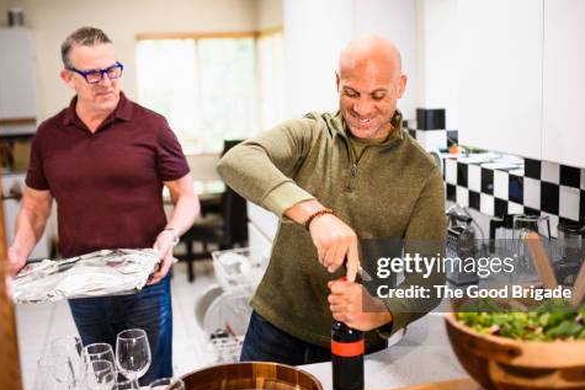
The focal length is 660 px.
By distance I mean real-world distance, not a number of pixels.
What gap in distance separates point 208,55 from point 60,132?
4.91 m

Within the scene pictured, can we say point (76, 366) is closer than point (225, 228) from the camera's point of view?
Yes

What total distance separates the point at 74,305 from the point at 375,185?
1195mm

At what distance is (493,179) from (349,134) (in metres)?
1.07

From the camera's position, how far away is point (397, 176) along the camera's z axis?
1.72 m

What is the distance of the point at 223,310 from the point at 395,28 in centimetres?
165

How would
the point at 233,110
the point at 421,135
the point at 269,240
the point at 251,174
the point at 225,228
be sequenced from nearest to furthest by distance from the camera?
the point at 251,174
the point at 421,135
the point at 269,240
the point at 225,228
the point at 233,110

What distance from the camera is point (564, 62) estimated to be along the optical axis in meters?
1.67

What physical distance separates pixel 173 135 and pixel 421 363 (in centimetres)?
122

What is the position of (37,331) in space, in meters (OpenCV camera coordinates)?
(-1.84, 0.99, 4.77)

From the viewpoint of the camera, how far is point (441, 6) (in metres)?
3.08

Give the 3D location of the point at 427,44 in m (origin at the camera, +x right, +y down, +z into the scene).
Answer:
(0.64, -0.71, 3.12)

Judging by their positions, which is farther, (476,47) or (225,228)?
(225,228)

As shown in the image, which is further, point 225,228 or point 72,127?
point 225,228

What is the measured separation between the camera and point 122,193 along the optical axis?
7.44 ft

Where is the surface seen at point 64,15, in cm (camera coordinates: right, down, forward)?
(-225, -177, 651)

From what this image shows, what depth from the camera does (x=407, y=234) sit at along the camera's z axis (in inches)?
66.7

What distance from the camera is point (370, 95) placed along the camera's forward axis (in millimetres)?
1635

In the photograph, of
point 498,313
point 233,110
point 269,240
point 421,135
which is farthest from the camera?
point 233,110

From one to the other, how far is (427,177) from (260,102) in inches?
220

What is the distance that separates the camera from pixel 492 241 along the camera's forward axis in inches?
95.0

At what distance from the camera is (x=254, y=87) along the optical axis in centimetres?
716

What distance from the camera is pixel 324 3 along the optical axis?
3.51 metres
